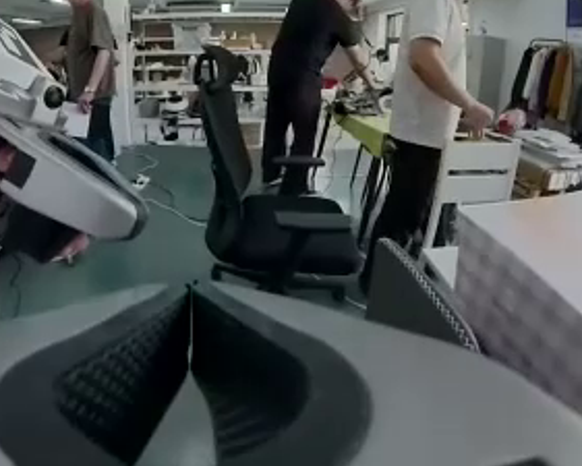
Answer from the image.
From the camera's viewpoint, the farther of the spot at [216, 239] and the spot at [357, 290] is the spot at [357, 290].
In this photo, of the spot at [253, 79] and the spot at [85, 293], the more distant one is the spot at [253, 79].
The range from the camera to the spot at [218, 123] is 0.91 meters.
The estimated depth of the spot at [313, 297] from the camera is 1.62 meters.
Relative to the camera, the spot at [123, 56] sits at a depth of 2.65 meters.
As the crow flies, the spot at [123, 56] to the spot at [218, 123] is 2.77 meters.
